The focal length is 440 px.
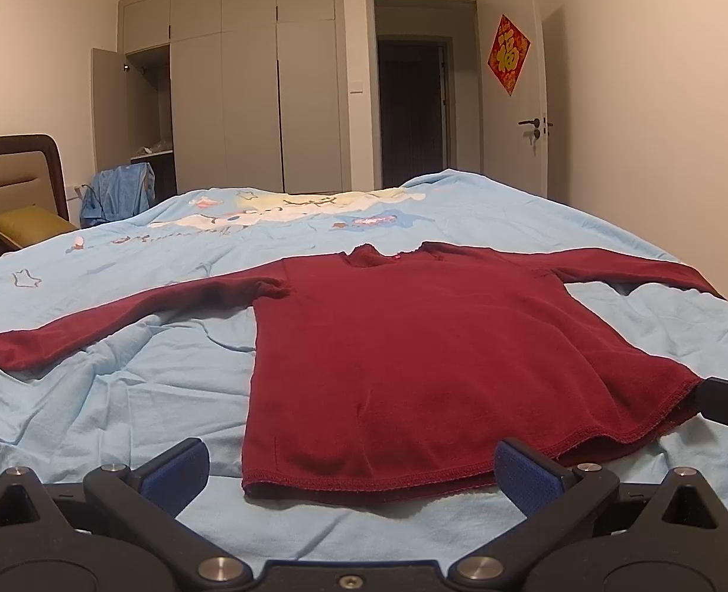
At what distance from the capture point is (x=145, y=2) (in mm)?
2577

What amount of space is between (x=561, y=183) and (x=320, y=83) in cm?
180.8

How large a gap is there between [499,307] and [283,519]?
1.105ft

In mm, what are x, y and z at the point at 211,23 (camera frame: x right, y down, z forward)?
(-1104, -2053, 2685)

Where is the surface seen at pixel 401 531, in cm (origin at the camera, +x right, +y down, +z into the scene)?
(2.3, 14.1, 23.9)

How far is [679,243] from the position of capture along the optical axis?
65.14 inches

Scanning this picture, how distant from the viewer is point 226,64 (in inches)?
109.85

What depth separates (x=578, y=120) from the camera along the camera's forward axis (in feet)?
7.847

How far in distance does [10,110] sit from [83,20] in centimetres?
105.2

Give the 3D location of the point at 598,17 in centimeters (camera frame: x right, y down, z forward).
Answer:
(135.3, -163.9, 190.2)

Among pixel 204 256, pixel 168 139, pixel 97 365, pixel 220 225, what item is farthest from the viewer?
pixel 168 139

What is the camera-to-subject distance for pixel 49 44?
1.887 metres

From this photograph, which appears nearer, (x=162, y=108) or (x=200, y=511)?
(x=200, y=511)

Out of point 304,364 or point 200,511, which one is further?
point 304,364

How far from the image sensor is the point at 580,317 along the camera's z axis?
0.462m

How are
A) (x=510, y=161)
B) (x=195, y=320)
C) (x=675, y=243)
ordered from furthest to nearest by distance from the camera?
(x=510, y=161), (x=675, y=243), (x=195, y=320)

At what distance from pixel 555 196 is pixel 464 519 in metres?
3.001

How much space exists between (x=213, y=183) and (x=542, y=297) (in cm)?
298.8

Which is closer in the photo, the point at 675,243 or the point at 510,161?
the point at 675,243

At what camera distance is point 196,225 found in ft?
4.416

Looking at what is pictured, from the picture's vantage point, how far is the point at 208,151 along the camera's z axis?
9.779 feet

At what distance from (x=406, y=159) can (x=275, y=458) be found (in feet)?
15.110

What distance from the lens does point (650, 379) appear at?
308mm
